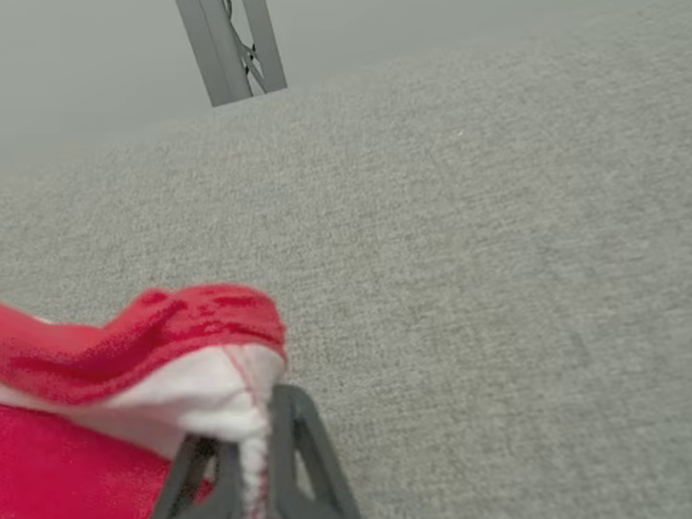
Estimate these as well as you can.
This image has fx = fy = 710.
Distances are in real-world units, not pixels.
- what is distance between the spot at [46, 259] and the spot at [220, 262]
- 6.2 centimeters
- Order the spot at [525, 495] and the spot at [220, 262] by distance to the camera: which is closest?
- the spot at [525, 495]
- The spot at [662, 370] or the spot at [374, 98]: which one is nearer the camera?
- the spot at [662, 370]
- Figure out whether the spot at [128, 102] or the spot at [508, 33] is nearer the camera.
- the spot at [508, 33]
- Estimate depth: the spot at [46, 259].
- 20.5 centimeters
